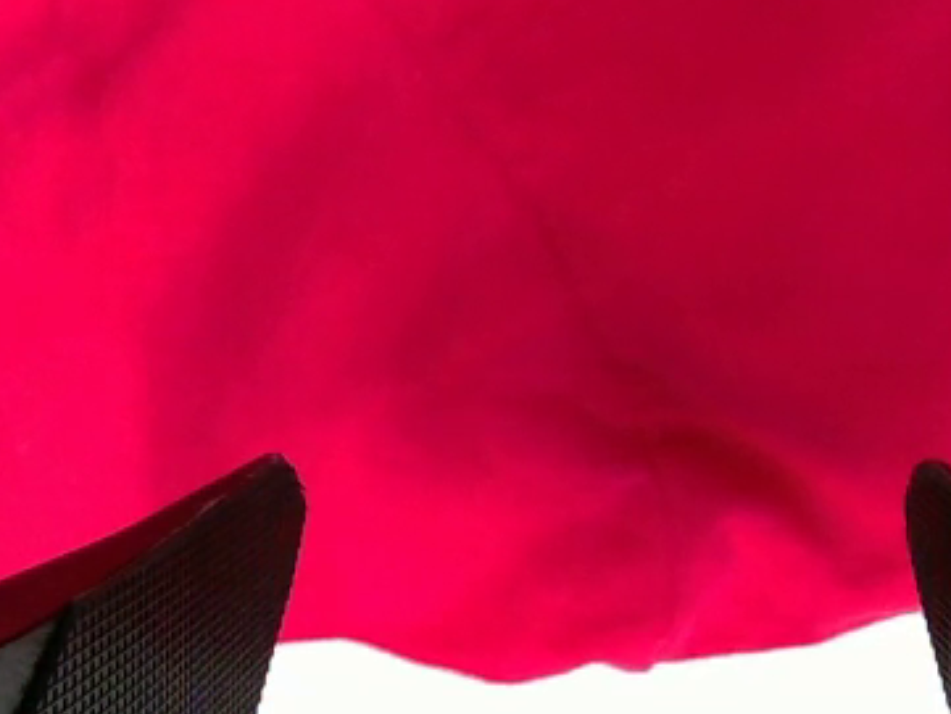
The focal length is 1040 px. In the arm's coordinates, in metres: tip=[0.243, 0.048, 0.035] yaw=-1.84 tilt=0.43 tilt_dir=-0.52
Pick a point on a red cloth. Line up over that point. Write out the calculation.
Red cloth: at (601, 140)
Where the gripper would land: (585, 421)
Error right in the picture ≈ 0.003 m
Error up in the picture ≈ 0.044 m
Picture right, in the arm's axes = (cos(yaw), sin(yaw)) = (cos(-1.84), sin(-1.84)) = (-0.266, -0.964)
Picture up, in the arm's axes = (-sin(yaw), cos(yaw)) = (0.964, -0.266)
Move = error right × picture right + error up × picture up = 0.003 × (-0.266, -0.964) + 0.044 × (0.964, -0.266) = (0.042, -0.015) m
Target = tip + move = (0.243, 0.048) + (0.042, -0.015) = (0.285, 0.033) m
Length of the move = √(0.042² + (-0.015)²) = 0.045 m
Lined up to begin with (within 0.02 m)? 0.045 ≥ 0.02, so no
